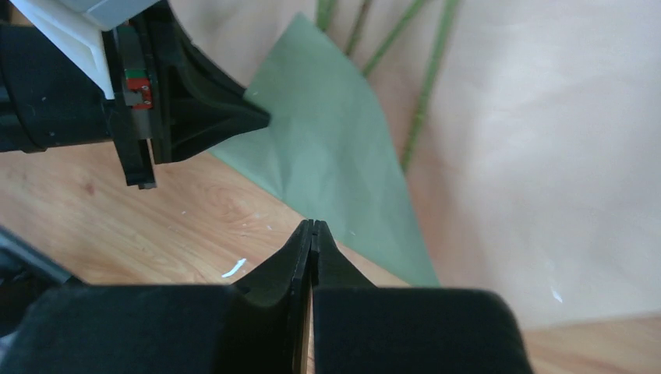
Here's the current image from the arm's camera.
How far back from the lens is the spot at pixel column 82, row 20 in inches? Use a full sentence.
Relative to the camera, the spot at pixel column 82, row 20 sits at a depth of 5 in.
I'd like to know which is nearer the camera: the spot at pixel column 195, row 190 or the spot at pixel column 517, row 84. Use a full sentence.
Out of the spot at pixel column 195, row 190 and the spot at pixel column 517, row 84, closest to the camera is the spot at pixel column 517, row 84.
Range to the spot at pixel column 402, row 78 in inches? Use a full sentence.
The spot at pixel column 402, row 78 has a depth from the camera of 8 in.
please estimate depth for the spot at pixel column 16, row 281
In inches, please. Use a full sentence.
Seen from the camera, the spot at pixel column 16, row 281 lies at a depth of 16 in.
